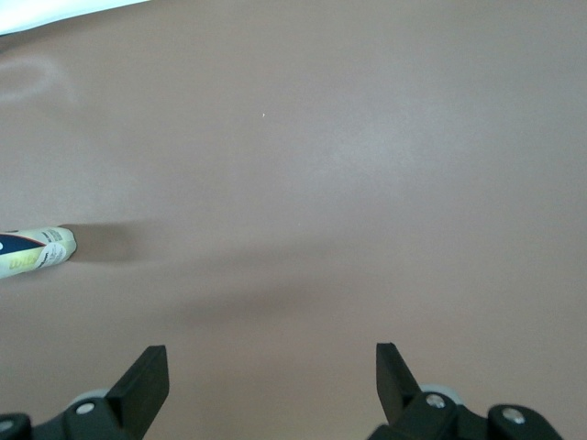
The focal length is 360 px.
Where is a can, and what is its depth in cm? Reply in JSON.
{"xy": [31, 249], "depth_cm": 58.2}
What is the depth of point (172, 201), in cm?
67.1
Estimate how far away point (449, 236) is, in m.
0.64
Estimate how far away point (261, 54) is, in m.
0.63
